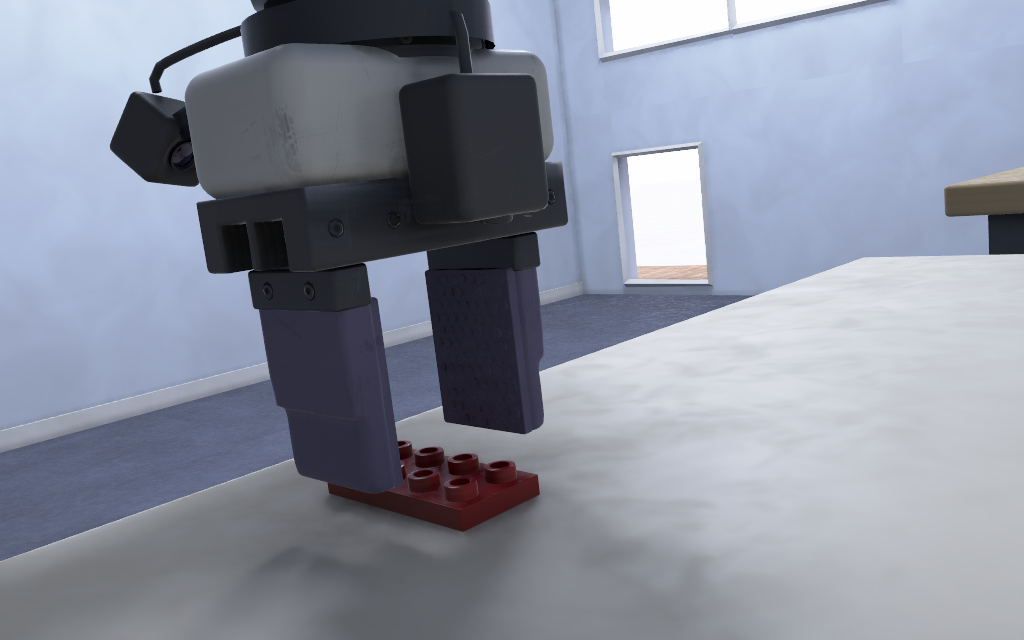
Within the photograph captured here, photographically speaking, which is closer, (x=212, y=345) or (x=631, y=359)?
(x=631, y=359)

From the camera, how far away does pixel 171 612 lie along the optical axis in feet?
0.704

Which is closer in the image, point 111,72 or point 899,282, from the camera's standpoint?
point 899,282

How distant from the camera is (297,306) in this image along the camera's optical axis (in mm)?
236

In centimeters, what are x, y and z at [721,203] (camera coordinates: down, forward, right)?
(-69.8, 537.4, 125.5)

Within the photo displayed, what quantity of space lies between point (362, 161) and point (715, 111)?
17.548 feet

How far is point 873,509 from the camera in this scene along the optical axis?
229mm

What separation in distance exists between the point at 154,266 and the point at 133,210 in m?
0.260

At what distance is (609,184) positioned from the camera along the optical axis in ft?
19.372

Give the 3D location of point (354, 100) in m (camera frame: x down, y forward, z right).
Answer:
(-0.053, 0.218, -0.038)

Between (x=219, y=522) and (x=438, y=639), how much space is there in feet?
0.370

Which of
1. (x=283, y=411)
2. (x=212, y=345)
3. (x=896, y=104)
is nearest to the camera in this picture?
(x=283, y=411)

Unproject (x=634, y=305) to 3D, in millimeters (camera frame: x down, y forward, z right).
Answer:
(-88, 5473, 748)

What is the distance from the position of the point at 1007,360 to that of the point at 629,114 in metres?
5.528

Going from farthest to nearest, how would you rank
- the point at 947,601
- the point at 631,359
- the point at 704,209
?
the point at 704,209, the point at 631,359, the point at 947,601

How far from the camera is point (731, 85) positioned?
518.7 cm

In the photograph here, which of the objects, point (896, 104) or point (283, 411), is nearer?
point (283, 411)

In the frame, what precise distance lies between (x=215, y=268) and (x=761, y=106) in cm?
520.8

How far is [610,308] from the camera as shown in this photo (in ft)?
17.917

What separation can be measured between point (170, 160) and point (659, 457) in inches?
7.50

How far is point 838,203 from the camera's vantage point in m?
4.893

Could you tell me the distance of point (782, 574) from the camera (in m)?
0.199

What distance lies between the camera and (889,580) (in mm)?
191
